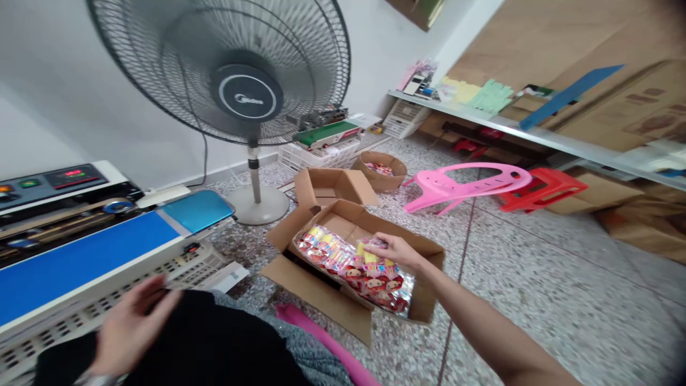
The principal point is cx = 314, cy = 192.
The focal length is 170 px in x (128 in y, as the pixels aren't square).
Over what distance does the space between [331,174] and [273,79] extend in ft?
2.839

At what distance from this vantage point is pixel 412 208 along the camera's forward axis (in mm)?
1296

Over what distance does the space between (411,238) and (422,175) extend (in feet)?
2.715

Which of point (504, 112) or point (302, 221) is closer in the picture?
point (302, 221)

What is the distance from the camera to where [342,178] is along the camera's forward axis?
118.9 centimetres

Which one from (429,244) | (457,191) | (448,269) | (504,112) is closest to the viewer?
(429,244)

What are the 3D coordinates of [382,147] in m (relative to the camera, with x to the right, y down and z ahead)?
(0.827, -0.723, 2.057)

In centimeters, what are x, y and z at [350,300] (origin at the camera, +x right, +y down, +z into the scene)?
(11.8, 47.8, 56.1)

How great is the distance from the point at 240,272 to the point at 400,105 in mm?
2678

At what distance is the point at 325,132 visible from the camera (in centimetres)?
121.8

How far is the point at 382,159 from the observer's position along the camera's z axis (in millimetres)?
1435

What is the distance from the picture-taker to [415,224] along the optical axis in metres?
1.221

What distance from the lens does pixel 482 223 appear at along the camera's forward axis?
142.1 cm

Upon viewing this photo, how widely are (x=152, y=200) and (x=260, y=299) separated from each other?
66.5 cm

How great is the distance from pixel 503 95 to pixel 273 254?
3111mm

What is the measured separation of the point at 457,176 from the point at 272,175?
2082mm

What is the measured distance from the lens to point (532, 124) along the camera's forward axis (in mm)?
1596

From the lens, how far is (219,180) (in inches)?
45.48

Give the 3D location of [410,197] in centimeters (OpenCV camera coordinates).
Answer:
(84.2, 6.8, 147.9)

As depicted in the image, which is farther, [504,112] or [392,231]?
[504,112]

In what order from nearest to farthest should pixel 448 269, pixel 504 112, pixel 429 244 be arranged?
pixel 429 244 < pixel 448 269 < pixel 504 112

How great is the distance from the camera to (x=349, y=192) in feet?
3.936
